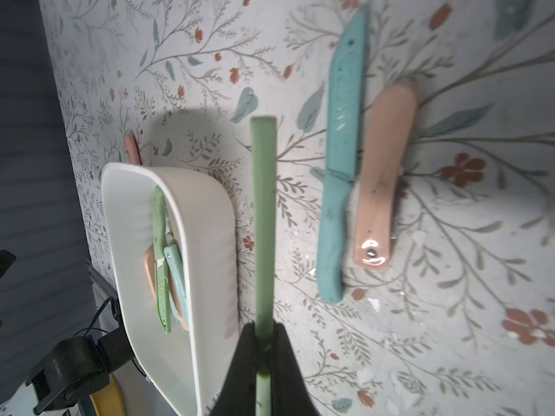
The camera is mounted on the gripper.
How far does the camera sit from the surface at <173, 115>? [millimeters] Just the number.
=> 253
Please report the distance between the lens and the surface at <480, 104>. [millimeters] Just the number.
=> 113
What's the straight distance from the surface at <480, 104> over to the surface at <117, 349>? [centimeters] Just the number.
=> 57.3
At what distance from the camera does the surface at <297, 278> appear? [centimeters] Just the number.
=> 19.9
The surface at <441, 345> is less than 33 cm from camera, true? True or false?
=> True.
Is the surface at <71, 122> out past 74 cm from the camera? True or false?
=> False.
